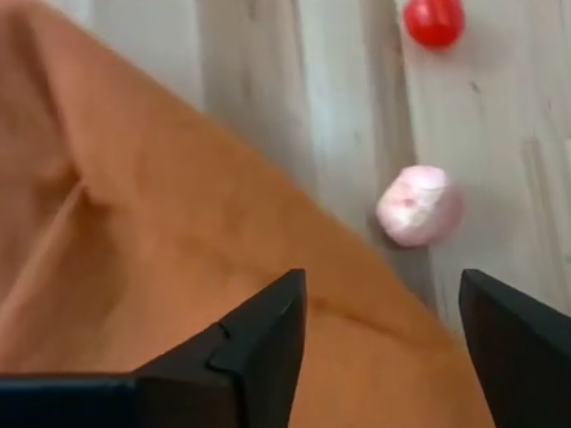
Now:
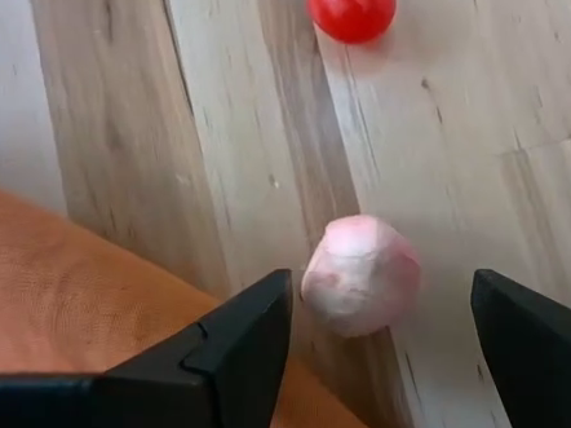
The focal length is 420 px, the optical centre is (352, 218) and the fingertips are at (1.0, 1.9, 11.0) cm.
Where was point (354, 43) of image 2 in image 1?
[431, 49]
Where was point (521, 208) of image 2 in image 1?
[531, 181]
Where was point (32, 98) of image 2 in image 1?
[188, 47]
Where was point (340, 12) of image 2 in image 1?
[426, 25]
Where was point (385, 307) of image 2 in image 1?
[439, 226]
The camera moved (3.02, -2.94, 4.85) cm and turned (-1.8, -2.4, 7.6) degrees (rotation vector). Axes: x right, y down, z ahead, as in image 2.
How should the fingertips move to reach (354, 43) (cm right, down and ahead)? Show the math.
Match in image 1: (431, 49)
Lens distortion: small
Corrected for the turn = (431, 49) rotated by (1.8, 2.4, -7.6) degrees = (426, 22)
Disparity in x = 426 - 354 = 72 px
Pixels from centre = 426 - 352 = 74 px
Depth = (focal length · move right - pixels from centre · move ahead) / disparity = (420 · 3.02 - 74 · 4.85) / 72 = (1268.4 - 358.9) / 72 = 909.5 / 72 = 12.6 cm
Right of the camera = (x - centre x) · depth / focal length = (354 - 352) · 12.6 / 420 = 0.1 cm
Down from the camera = (y - centre y) · depth / focal length = (43 - 218) · 12.6 / 420 = -5.2 cm
Offset = (right, down, depth) - fingertips = (0.1, -5.2, 12.6) - (1.0, 1.9, 11.0) = (-0.9, -7.1, 1.6) cm
Is that point where the fingertips would close? no
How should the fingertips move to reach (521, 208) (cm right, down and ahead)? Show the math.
Match in image 1: (531, 181)
Lens distortion: small
Corrected for the turn = (531, 181) rotated by (1.8, 2.4, -7.6) degrees = (545, 142)
Disparity in y = 142 - 208 = -66 px
Pixels from centre = 142 - 218 = -76 px
Depth = (focal length · move down - pixels from centre · move ahead) / disparity = (420 · (-2.94) - (-76) · 4.85) / (-66) = (-1234.8 - (-368.6)) / (-66) = -866.2 / (-66) = 13.1 cm
Right of the camera = (x - centre x) · depth / focal length = (521 - 352) · 13.1 / 420 = 5.3 cm
Down from the camera = (y - centre y) · depth / focal length = (208 - 218) · 13.1 / 420 = -0.3 cm
Offset = (right, down, depth) - fingertips = (5.3, -0.3, 13.1) - (1.0, 1.9, 11.0) = (4.3, -2.2, 2.1) cm
Is that point where the fingertips would close? no
